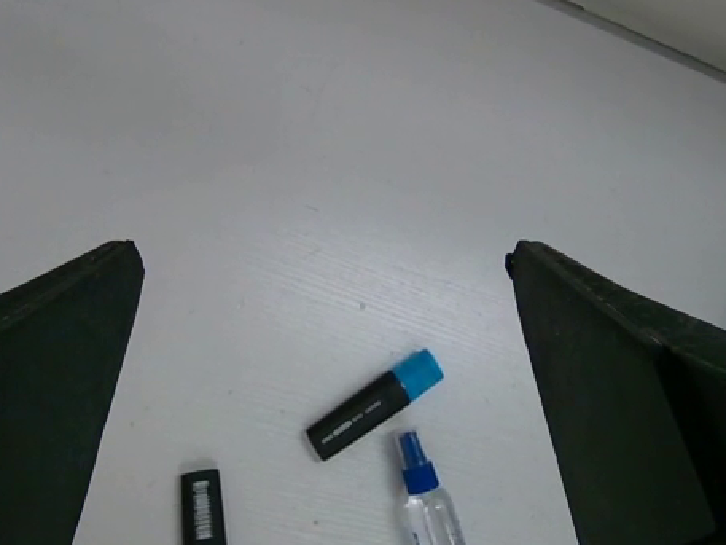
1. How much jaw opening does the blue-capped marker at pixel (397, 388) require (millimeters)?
26
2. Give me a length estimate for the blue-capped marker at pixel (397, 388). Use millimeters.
103
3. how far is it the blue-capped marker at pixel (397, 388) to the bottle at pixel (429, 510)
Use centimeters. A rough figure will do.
8
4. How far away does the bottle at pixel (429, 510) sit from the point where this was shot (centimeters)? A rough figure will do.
42
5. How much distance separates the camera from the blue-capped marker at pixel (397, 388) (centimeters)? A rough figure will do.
44
